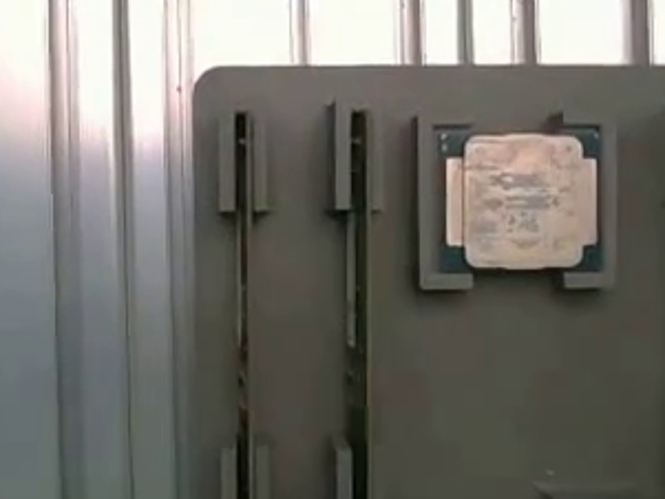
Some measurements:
<question>What depth would a depth sensor at the camera report for pixel (71, 294)? Answer in centimeters. Number only.</question>
<answer>29.2</answer>
<question>Check whether the distance from the camera to the processor chip near (518, 197) exceeds 20 cm.</question>
<answer>yes</answer>
<question>If you measured straight from the processor chip near (518, 197) to pixel (71, 294) with a ruler, what would you get? Answer in centimeters. Number only.</question>
<answer>15.2</answer>
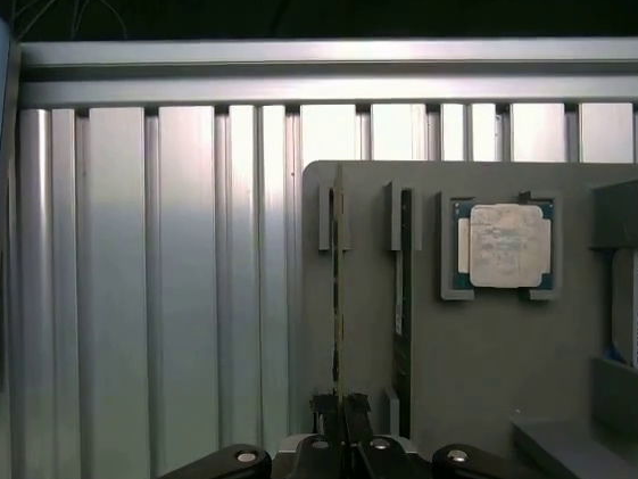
<question>What depth would a depth sensor at the camera report for pixel (477, 285)? Answer in centimeters. Number only.</question>
<answer>23.2</answer>
<question>Check whether the distance from the camera to the processor chip near (505, 244) exceeds 41 cm.</question>
<answer>no</answer>
<question>If you measured straight from the grey holder near (489, 364) to the processor chip near (505, 244) with a ruler, what would you get? Answer in centimeters. Number only.</question>
<answer>6.7</answer>
